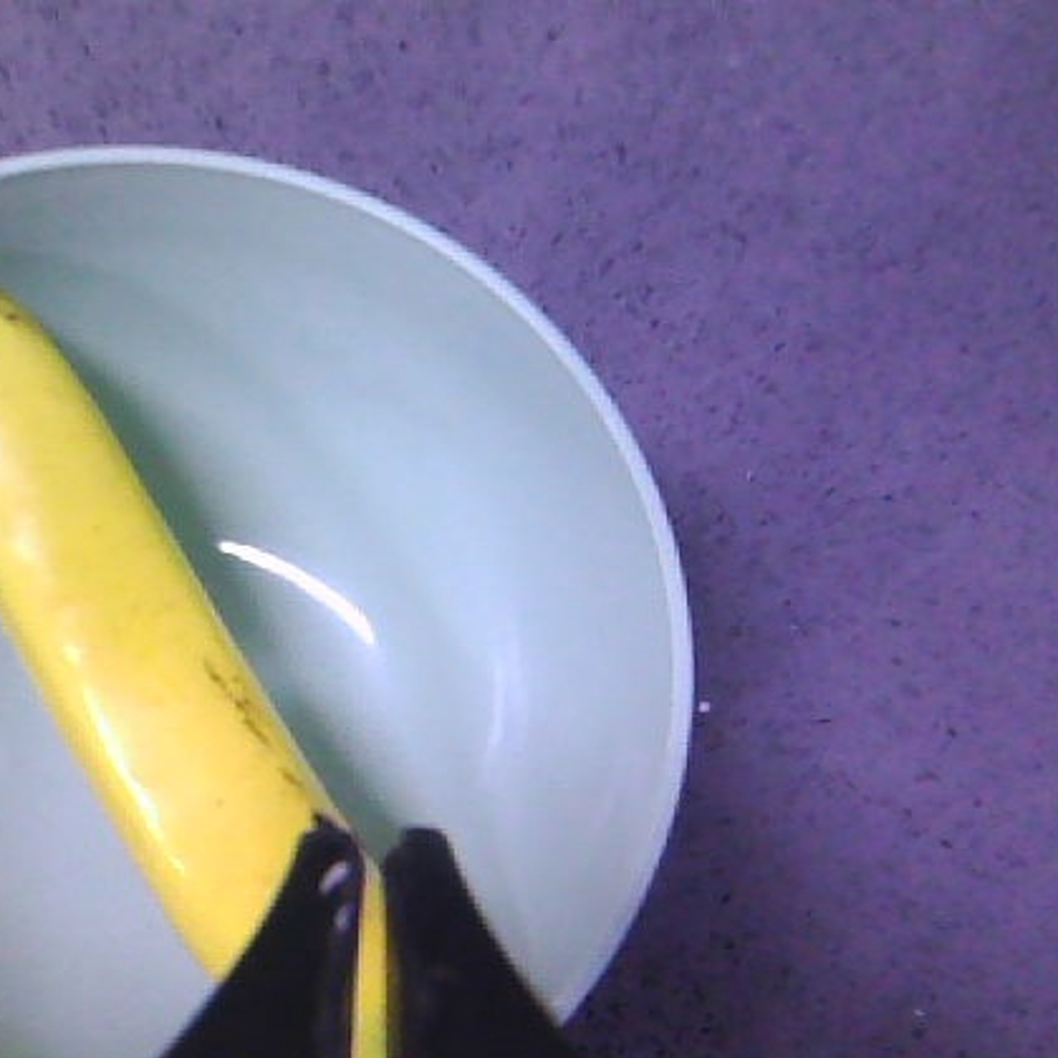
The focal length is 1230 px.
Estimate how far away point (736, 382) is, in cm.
36.2
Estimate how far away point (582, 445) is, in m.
0.237
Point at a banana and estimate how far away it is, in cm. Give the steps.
Position in the image: (205, 784)
Opposite edges: (15, 645), (181, 548)
Size in the image = √((181 - 15)² + (645 - 548)²) = 192 px
True size ≈ 3.8 cm
Depth = focal length × true size / size in the image = 1230 × 3.8 / 192 = 24.3 cm
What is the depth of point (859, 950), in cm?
30.1
